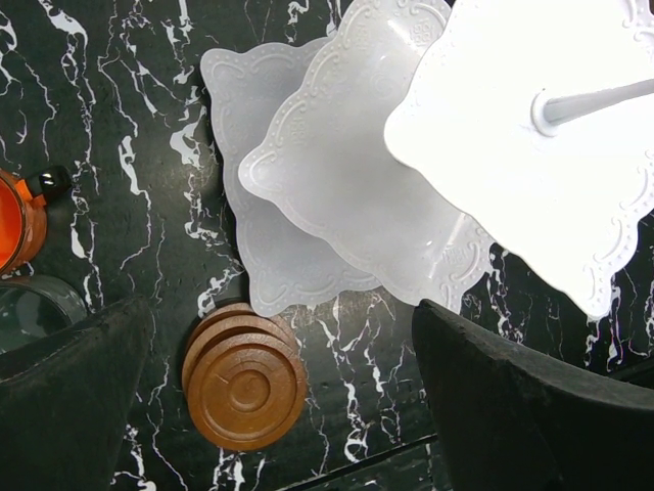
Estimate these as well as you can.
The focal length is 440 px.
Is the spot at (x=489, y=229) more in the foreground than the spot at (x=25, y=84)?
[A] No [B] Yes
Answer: [B] Yes
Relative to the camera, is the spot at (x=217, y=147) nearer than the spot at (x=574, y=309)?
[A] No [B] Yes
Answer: [B] Yes
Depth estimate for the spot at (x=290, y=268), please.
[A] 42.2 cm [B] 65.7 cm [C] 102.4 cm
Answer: [A] 42.2 cm
